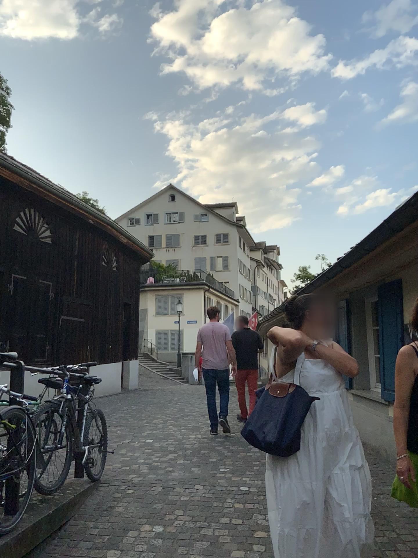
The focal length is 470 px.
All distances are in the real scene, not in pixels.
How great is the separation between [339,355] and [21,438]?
6.76ft

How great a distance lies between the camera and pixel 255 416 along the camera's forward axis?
2.41 m

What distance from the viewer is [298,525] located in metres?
2.23

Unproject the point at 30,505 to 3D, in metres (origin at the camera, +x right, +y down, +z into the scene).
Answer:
(-1.22, 1.55, 3.16)

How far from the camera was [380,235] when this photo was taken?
4215 millimetres

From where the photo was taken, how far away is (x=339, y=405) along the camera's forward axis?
7.83 feet

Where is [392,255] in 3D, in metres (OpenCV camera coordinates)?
(1.79, -0.22, 4.57)

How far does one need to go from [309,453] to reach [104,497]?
97.8 inches

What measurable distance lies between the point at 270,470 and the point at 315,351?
25.2 inches

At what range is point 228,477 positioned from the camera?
14.9 ft

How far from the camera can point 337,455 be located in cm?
233

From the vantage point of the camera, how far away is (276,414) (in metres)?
2.30

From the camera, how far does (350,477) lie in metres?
2.30

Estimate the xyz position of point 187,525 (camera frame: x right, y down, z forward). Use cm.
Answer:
(-17, 187, 352)

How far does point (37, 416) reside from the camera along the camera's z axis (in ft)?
11.0
